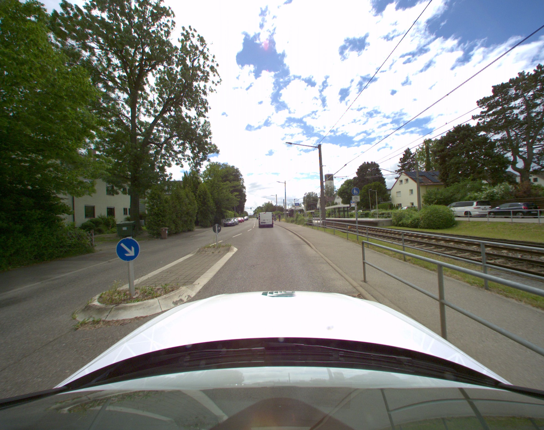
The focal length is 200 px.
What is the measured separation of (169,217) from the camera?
61.9 feet

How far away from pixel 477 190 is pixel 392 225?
45.2ft

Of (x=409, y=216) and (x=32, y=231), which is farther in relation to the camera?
(x=409, y=216)

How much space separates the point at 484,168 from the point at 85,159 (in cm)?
4801

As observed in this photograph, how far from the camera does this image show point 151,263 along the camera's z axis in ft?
24.5

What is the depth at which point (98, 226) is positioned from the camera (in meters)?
20.6

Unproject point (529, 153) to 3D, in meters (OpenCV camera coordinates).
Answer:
(40.57, -9.47, 32.56)

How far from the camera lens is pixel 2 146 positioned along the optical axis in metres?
6.80

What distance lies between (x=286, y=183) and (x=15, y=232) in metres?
39.3

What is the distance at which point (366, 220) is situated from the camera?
92.6ft

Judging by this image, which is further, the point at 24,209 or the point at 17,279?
the point at 24,209

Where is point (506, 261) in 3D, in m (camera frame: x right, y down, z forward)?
(8.29, 1.69, 7.30)

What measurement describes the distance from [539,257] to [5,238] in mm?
19202

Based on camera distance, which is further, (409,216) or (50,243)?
(409,216)

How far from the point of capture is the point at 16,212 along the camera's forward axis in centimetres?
769

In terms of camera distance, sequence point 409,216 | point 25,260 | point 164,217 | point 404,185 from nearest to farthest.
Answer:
point 25,260 < point 164,217 < point 409,216 < point 404,185

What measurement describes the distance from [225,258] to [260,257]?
1264 mm

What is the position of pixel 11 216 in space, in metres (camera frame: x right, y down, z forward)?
(-9.64, 0.10, 7.43)

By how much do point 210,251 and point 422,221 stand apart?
69.3 ft

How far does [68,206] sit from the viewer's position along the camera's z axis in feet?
29.0

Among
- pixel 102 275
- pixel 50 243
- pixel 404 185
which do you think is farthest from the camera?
pixel 404 185

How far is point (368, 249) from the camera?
8.16 meters

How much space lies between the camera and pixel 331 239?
11.2 metres
